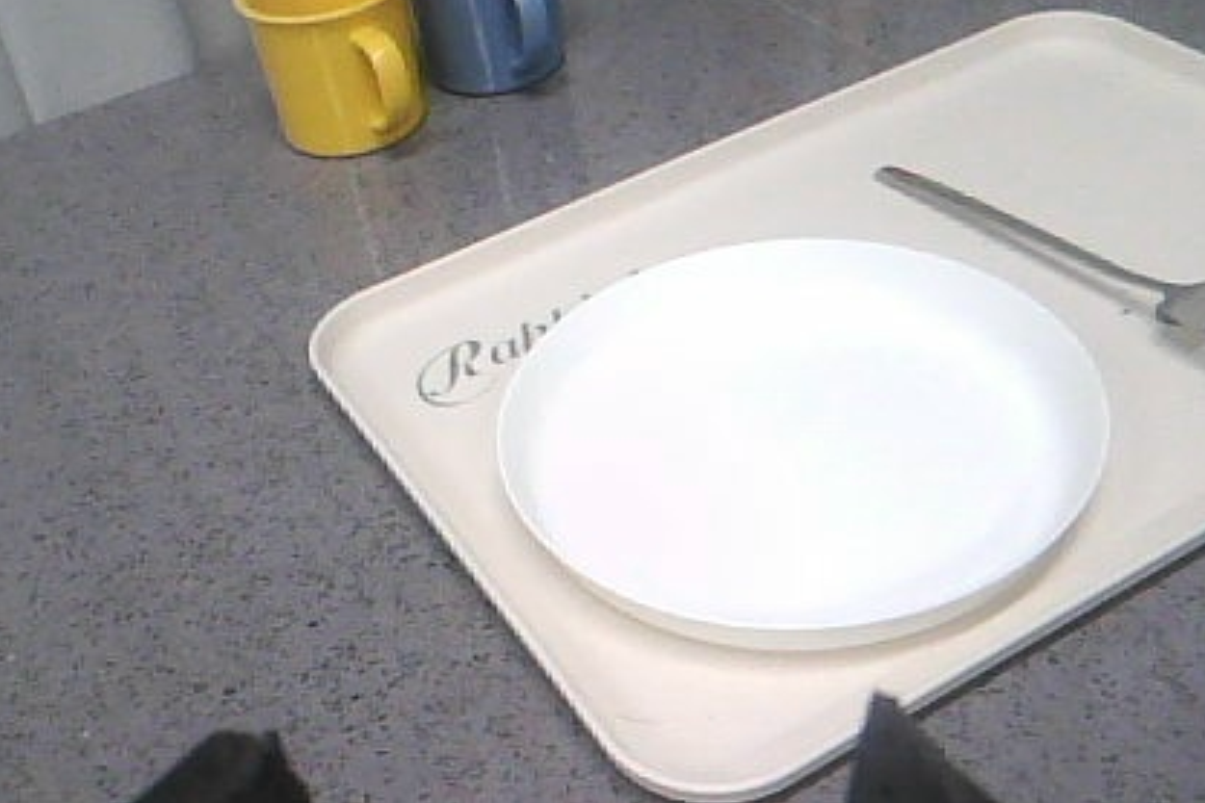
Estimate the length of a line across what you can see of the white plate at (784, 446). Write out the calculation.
Physical span ≈ 18.1 cm
Edge pixels: (498, 444), (1105, 444)
Span in the image = 1105 - 498 = 607 px
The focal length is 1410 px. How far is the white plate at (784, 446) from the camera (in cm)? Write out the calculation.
Distance from the camera = focal length · physical span / span in the image = 1410 · 18.1 / 607 = 42.0 cm
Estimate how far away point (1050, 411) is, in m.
0.43
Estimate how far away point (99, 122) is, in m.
0.68
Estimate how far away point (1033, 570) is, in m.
0.40
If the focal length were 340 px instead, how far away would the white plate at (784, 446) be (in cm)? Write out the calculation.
Distance from the camera = focal length · physical span / span in the image = 340 · 18.1 / 607 = 10.1 cm
